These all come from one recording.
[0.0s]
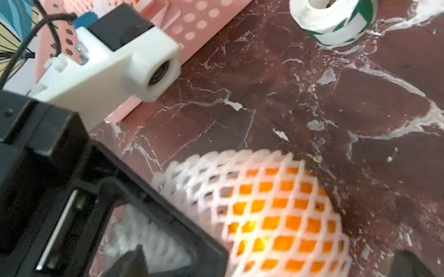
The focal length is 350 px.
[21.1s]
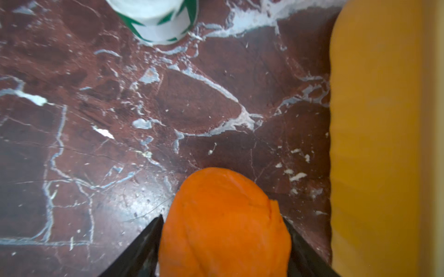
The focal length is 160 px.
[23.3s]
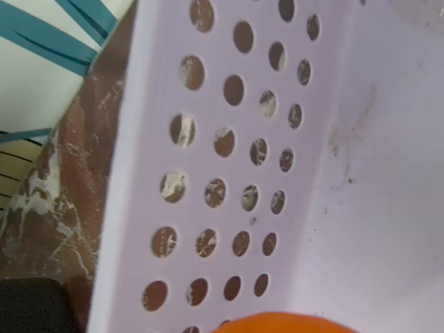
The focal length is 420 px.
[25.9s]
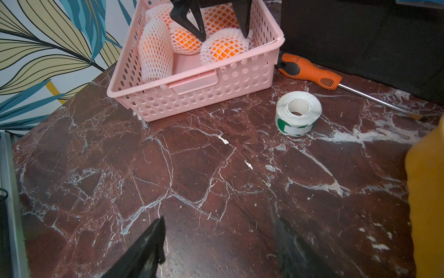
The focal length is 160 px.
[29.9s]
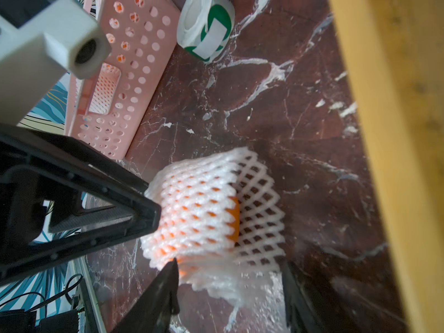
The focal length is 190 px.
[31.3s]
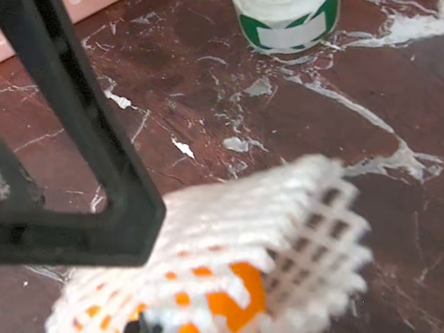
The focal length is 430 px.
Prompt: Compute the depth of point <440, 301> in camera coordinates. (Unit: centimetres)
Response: About 18.3 cm.

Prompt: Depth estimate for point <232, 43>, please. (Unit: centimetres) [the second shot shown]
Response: The camera is 11.1 cm from point <232, 43>.

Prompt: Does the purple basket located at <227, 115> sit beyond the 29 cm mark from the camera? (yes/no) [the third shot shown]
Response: no

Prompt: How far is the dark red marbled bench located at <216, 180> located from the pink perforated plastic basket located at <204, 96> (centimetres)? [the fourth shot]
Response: Somewhere around 12.5 cm.

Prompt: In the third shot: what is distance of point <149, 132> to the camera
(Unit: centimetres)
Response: Looks like 11.6 cm.

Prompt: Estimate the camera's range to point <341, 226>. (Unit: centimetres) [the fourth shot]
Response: The depth is 16.1 cm.

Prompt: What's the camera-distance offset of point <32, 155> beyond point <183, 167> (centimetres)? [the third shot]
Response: Point <32, 155> is farther by 23.9 cm.

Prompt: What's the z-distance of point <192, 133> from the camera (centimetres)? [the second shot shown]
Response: Depth: 11.2 cm.

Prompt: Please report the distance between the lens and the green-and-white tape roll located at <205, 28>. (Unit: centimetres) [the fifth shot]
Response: I'd say 15.2 cm.

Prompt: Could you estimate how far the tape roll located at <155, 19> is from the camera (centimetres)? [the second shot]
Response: Roughly 8.5 cm.

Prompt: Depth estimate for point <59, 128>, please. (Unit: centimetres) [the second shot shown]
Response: About 11.0 cm from the camera.

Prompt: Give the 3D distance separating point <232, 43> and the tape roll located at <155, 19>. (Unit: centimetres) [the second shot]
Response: Estimated: 5.1 cm.

